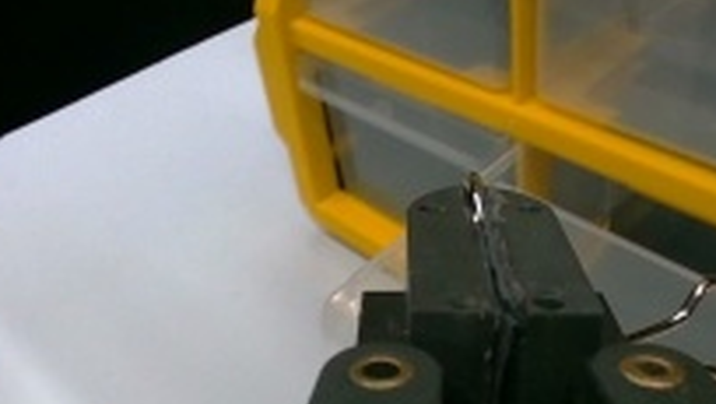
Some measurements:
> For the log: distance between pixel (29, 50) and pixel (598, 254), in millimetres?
about 746 millimetres
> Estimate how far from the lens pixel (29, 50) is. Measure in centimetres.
about 82.3 centimetres
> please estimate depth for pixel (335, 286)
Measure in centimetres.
about 37.1 centimetres
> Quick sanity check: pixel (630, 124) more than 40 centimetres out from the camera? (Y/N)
N
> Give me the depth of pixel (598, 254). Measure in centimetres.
about 22.8 centimetres
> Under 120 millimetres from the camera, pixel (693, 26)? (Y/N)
N
